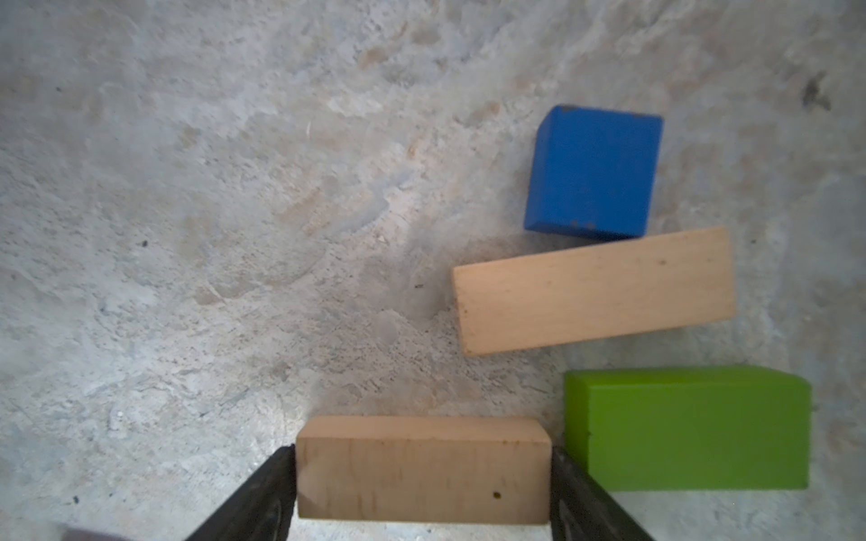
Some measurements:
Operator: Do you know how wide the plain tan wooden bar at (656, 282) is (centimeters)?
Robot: That'd be about 2.5 centimeters.
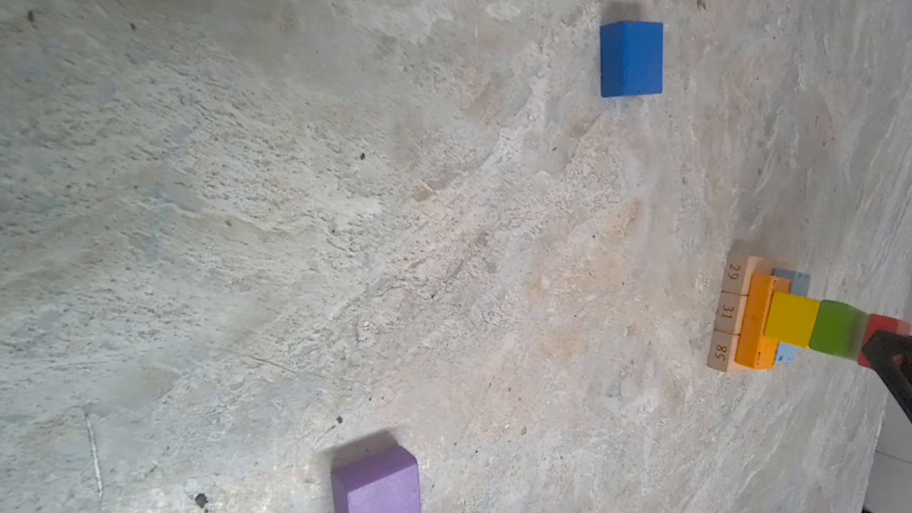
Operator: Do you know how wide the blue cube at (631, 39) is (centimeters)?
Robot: That'd be about 3.0 centimeters.
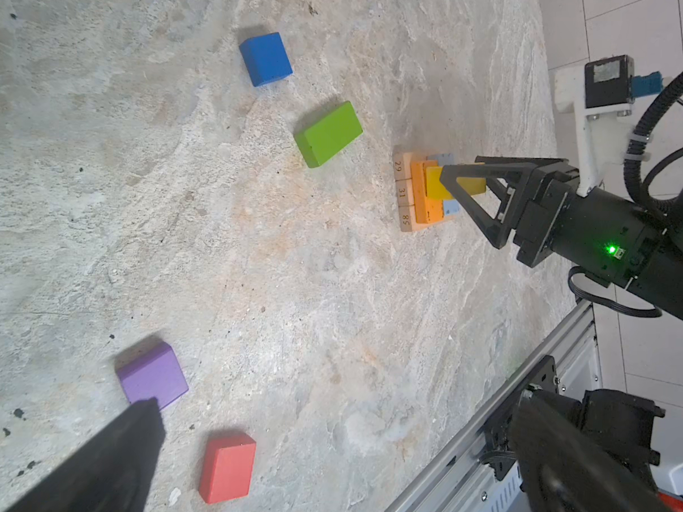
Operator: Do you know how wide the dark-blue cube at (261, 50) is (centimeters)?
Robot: That'd be about 3.1 centimeters.
